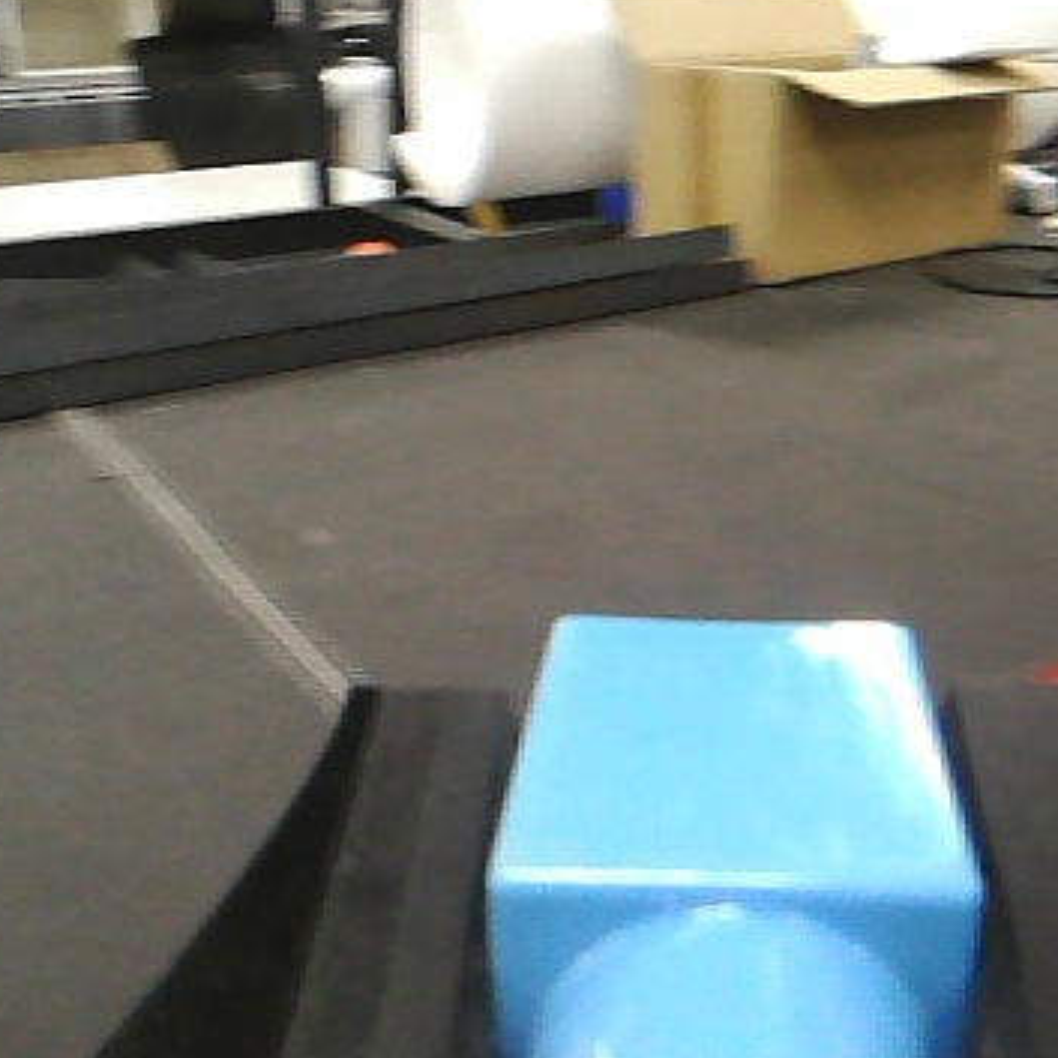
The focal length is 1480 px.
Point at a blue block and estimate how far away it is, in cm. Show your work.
Location: (738, 858)
Edges: (487, 887), (984, 887)
Size in pixels = 984 - 487 = 497 px
Real size ~ 3.3 cm
Distance = focal length * real size / size in pixels = 1480 * 3.3 / 497 = 9.8 cm
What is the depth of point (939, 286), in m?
2.142
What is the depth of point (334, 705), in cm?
94.9
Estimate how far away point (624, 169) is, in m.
2.443
